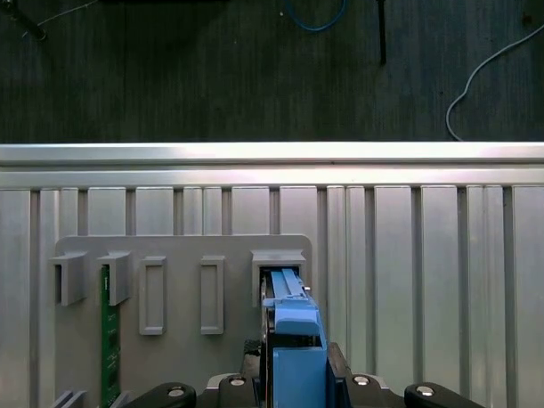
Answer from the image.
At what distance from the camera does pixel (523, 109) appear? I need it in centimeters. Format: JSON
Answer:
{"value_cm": 113.6}
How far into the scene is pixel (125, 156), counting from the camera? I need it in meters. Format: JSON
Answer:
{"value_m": 0.287}
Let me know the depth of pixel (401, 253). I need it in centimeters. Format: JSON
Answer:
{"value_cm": 29.2}
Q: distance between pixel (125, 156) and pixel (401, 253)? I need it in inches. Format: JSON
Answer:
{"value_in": 9.5}
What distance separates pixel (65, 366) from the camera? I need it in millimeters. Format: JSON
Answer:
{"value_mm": 278}
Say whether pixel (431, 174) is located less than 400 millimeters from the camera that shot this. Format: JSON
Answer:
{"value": true}
